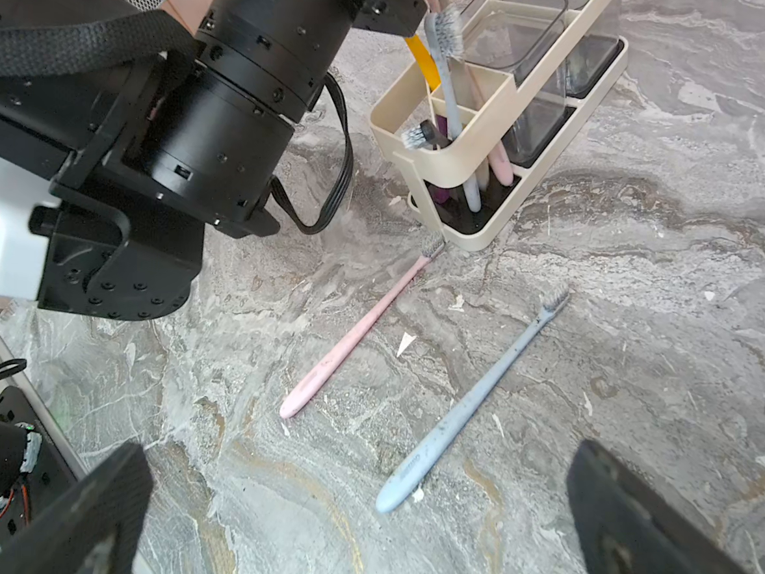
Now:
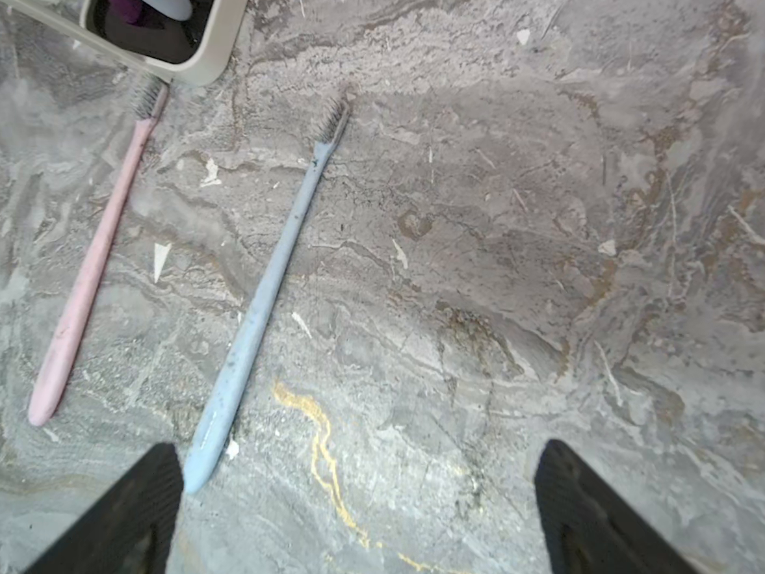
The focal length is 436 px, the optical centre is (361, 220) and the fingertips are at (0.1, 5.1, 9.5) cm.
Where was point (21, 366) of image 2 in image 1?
[282, 376]
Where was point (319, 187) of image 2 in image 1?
[535, 338]
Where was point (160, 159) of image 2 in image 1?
[425, 283]
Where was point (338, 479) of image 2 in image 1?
[499, 554]
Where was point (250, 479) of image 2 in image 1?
[425, 524]
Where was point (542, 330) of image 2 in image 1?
[698, 503]
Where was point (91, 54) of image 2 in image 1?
[400, 211]
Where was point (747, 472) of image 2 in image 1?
out of view
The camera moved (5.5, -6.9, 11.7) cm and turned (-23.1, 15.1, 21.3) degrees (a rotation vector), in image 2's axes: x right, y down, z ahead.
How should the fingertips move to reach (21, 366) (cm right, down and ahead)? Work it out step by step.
In image 1: (282, 376)
Lens distortion: small
With the camera's turn undone = (282, 376) rotated by (23.1, -15.1, -21.3) degrees = (198, 240)
Parallax in x = 198 - 21 = 177 px
Pixels from centre = 198 - 361 = -163 px
Depth = (focal length × move right - pixels from centre × move ahead) / parallax = (436 × 5.5 - (-163) × 11.7) / 177 = (2398 - (-1907.1)) / 177 = 4305.1 / 177 = 24.3 cm
Right of the camera ≈ -18.9 cm
Down from the camera ≈ 7.7 cm
From the fingertips = (right, down, depth) - fingertips = (-18.9, 7.7, 24.3) - (0.1, 5.1, 9.5) = (-19.0, 2.6, 14.8) cm
If I closed now, would that point be between the fingertips? no
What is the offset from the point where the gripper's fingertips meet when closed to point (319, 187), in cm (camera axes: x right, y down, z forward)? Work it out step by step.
In image 1: (535, 338)
Lens distortion: small
With the camera's turn undone = (535, 338) rotated by (23.1, -15.1, -21.3) degrees = (409, 114)
Parallax in x = 409 - 319 = 90 px
Pixels from centre = 409 - 361 = 48 px
Depth = (focal length × move right - pixels from centre × move ahead) / parallax = (436 × 5.5 - 48 × 11.7) / 90 = (2398 - 561.6) / 90 = 1836.4 / 90 = 20.4 cm
Right of the camera = (x - centre x) × depth / focal length = (319 - 361) × 20.4 / 436 = -2.0 cm
Down from the camera = (y - centre y) × depth / focal length = (187 - 220) × 20.4 / 436 = -1.5 cm
From the fingertips = (right, down, depth) - fingertips = (-2.0, -1.5, 20.4) - (0.1, 5.1, 9.5) = (-2.1, -6.6, 10.9) cm
If I closed now, would that point be between the fingertips? no
